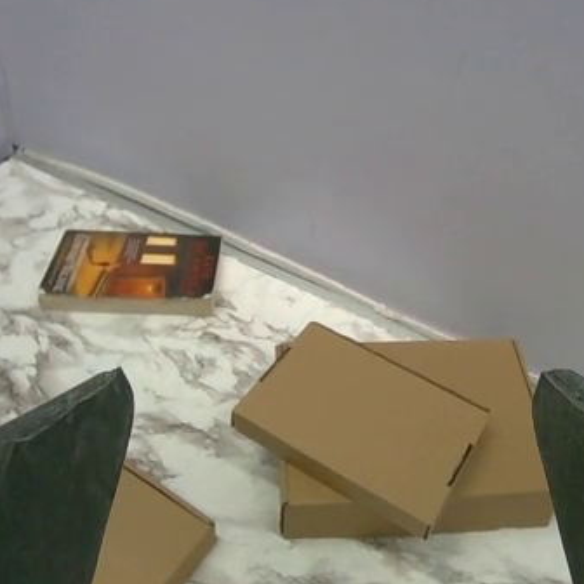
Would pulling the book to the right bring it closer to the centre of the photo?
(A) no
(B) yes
(B) yes
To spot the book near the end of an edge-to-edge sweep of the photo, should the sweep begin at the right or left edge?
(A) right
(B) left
(A) right
